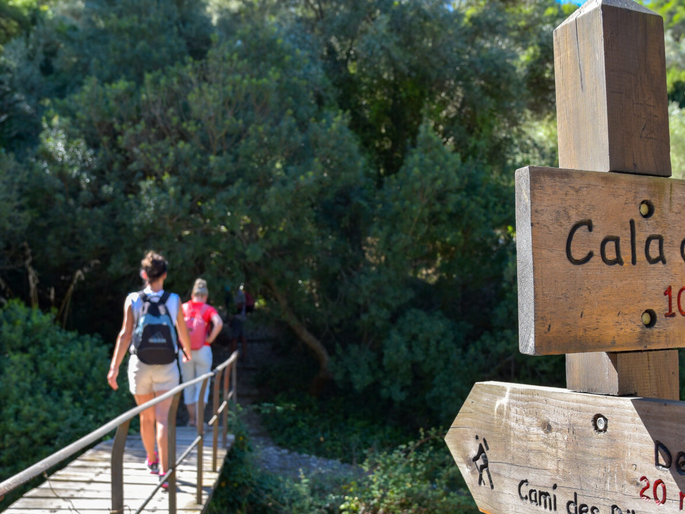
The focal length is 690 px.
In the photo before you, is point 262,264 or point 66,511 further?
point 262,264

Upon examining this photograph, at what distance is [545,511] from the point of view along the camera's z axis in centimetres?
151

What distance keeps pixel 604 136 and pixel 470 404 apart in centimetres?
74

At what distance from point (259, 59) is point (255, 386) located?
589 centimetres

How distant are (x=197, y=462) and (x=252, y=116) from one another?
641cm

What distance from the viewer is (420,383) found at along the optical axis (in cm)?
1119

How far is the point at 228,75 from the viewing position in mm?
10585

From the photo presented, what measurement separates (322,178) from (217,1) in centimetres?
690

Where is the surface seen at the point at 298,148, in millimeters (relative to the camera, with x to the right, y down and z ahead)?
(-642, -1638, 10679)

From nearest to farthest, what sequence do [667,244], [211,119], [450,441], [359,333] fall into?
1. [667,244]
2. [450,441]
3. [211,119]
4. [359,333]

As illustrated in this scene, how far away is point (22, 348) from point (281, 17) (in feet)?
25.6

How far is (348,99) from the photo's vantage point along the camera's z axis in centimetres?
1347

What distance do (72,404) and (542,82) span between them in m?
11.6

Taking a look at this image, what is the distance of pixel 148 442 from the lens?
17.3 ft

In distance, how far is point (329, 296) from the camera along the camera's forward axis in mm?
11651

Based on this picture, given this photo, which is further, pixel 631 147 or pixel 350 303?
pixel 350 303

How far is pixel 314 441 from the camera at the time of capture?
1068 centimetres

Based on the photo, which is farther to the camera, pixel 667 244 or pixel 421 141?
pixel 421 141

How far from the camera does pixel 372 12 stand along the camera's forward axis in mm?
12917

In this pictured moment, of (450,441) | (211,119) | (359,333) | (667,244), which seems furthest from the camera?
(359,333)

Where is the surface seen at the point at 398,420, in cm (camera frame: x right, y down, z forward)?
(98, 284, 1171)

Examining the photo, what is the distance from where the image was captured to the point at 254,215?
9.98 meters

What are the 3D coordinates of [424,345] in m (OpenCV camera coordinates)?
(1.31, 1.42, 10.80)
